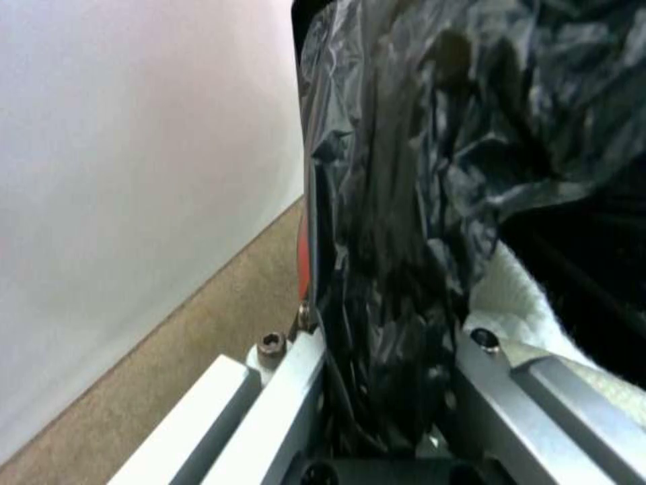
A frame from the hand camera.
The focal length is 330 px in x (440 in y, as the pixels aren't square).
[request] how far behind point (48, 219), depth-wise, is point (248, 155)? No need to be exact.
[reply] 140 mm
[request] how far behind point (174, 108), depth-wise, is point (268, 194)? No need to be exact.
[reply] 173 mm
[request] What's the range from the camera to point (124, 106)? No need to be exact.
[reply] 218 mm
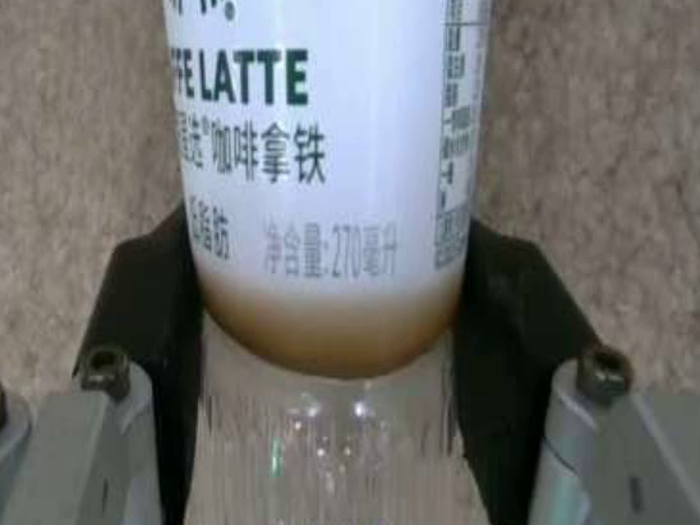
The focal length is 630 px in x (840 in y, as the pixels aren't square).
[request] how far behind point (659, 445), depth-wise, is point (664, 258)? No need to be exact.
[reply] 58 mm
[request] What's the range from the camera to point (473, 161)? No need to be exact.
[reply] 103 mm
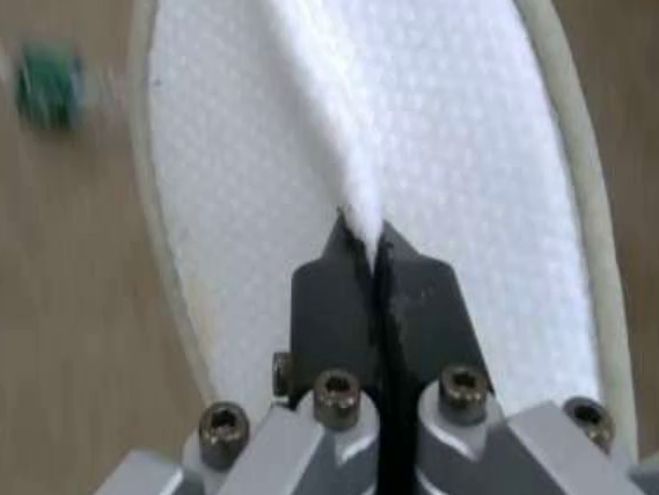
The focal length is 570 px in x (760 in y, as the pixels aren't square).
[request] how far behind point (294, 27), depth-wise, is point (112, 203)? No need to be exact.
[reply] 443 mm
[request] What's the range from the camera to point (123, 364)? No need to be exact.
[reply] 525 mm
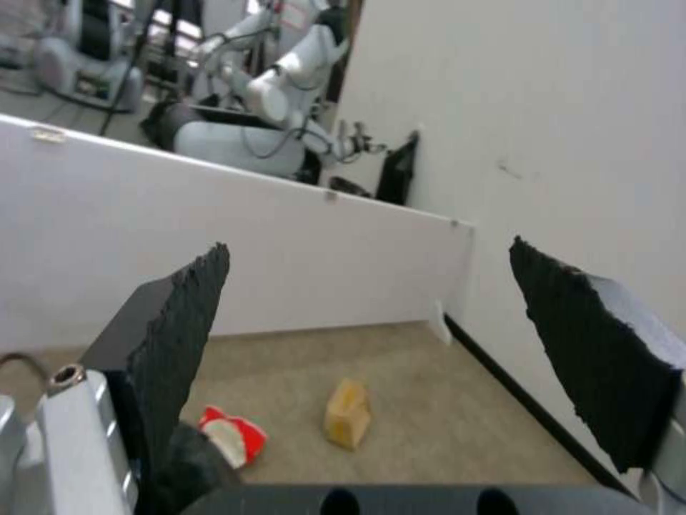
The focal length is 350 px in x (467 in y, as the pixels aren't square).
[request] how far behind point (169, 244), depth-wise, is point (401, 66)? No need to be exact.
[reply] 1180 mm
[request] What's the range from the camera to point (371, 458)? No need to be exact.
[reply] 951 mm
